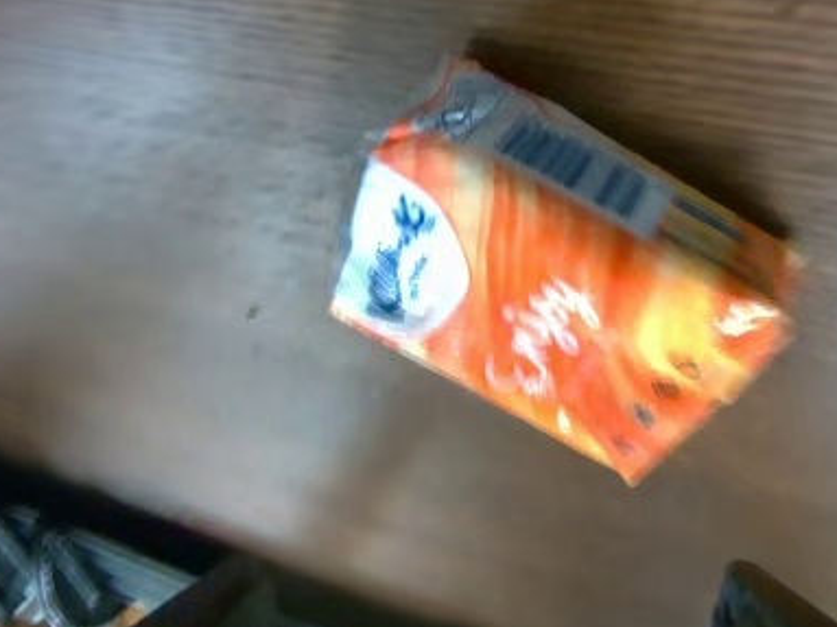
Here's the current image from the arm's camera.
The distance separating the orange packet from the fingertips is 2.1 inches.
